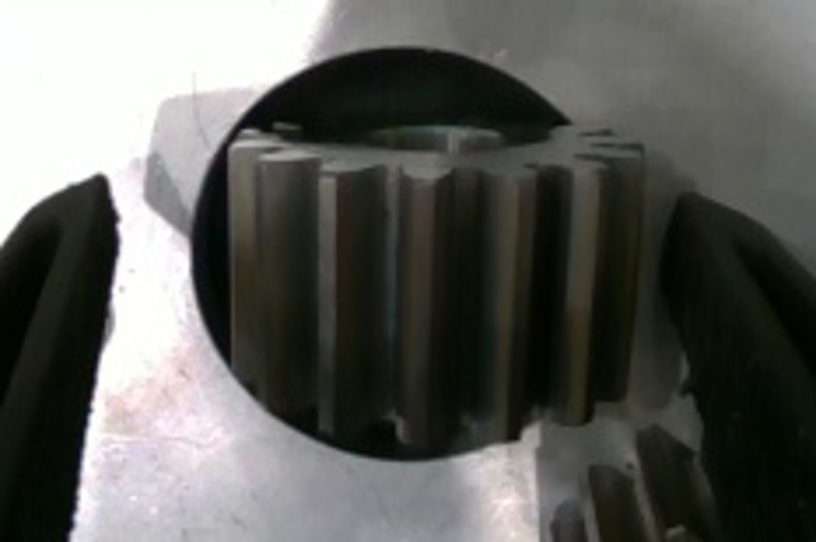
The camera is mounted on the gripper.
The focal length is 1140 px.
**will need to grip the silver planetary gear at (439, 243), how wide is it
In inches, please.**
About 1.6 in

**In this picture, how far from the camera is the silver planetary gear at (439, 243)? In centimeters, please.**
About 10.8 cm

